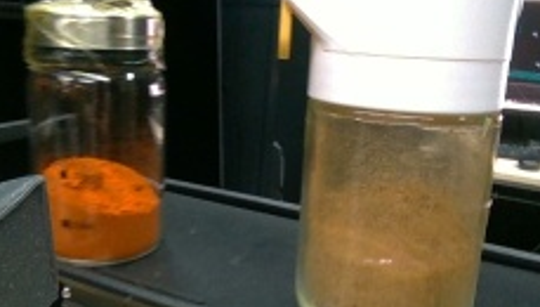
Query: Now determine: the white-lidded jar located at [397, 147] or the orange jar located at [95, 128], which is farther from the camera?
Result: orange jar
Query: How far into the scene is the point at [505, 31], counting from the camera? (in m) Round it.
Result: 0.15
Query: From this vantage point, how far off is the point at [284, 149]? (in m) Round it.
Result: 1.94
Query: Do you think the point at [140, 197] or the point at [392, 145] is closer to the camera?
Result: point at [392, 145]
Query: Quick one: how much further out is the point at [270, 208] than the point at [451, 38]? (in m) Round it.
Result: 0.16
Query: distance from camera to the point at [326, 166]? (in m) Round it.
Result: 0.15
